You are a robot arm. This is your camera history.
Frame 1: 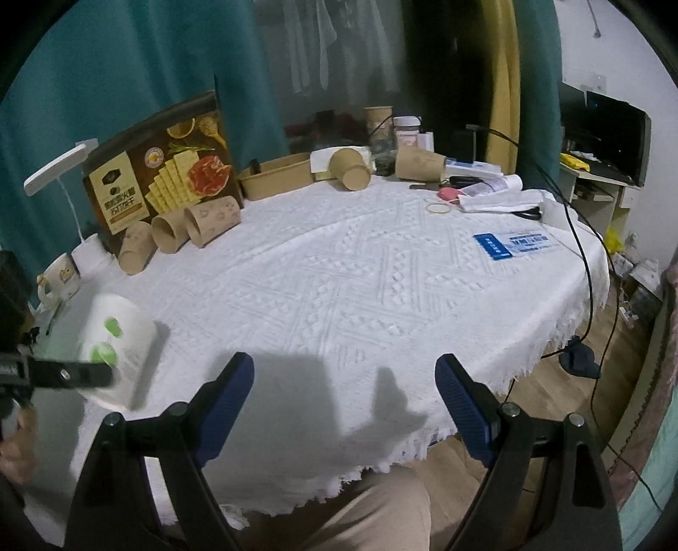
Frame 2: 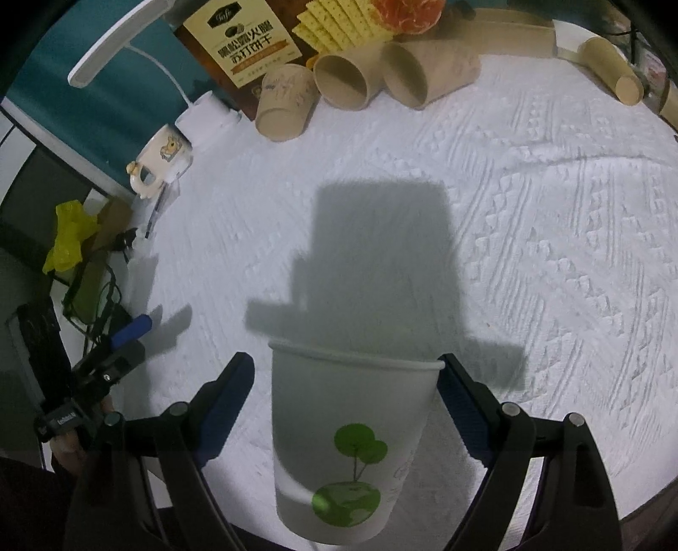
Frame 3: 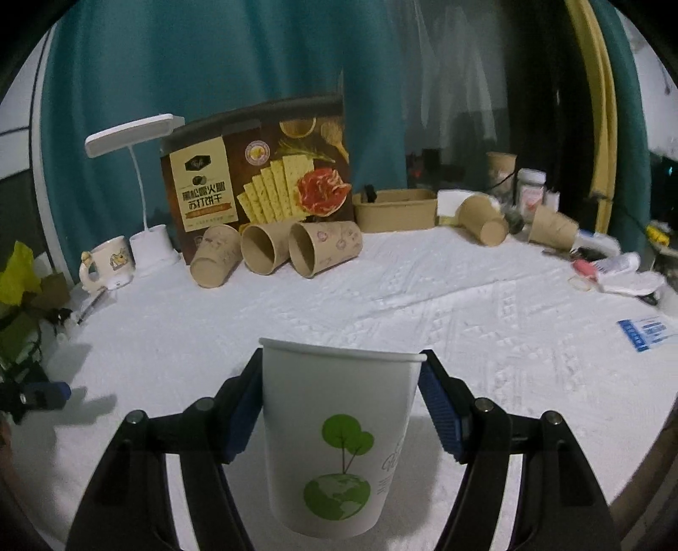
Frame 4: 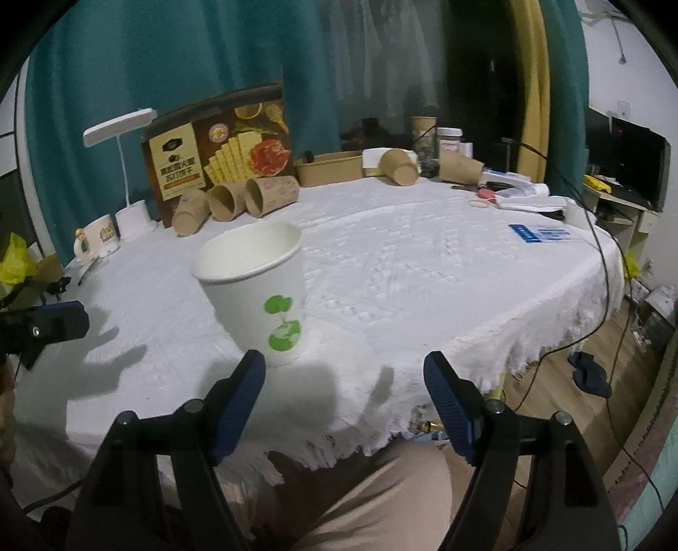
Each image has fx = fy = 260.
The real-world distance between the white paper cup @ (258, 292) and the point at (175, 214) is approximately 39.0 centimeters.
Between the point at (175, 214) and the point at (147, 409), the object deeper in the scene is the point at (175, 214).
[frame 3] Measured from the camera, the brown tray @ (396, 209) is 44.3 centimeters away.
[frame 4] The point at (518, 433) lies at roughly 5.5 centimeters from the camera.
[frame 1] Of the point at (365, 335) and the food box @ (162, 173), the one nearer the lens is the point at (365, 335).
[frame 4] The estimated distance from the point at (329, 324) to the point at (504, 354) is 16.2 centimeters.
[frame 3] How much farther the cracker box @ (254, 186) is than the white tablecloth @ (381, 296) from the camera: 10.3 centimeters.
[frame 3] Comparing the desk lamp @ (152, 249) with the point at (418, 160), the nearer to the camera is the desk lamp @ (152, 249).
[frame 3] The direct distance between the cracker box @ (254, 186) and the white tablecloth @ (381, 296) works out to 27.5 centimeters.
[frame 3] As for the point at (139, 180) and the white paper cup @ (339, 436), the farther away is the point at (139, 180).
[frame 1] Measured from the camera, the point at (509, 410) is 6.7 centimeters away.
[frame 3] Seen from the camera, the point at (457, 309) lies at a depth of 24.6 centimeters.
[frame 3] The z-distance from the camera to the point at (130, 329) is 26.0 centimeters.
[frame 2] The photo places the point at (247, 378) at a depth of 10.3 centimeters.
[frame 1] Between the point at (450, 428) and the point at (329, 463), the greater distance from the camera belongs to the point at (450, 428).
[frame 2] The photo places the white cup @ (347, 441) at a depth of 7.5 centimeters.
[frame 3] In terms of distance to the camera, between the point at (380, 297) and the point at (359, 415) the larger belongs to the point at (380, 297).
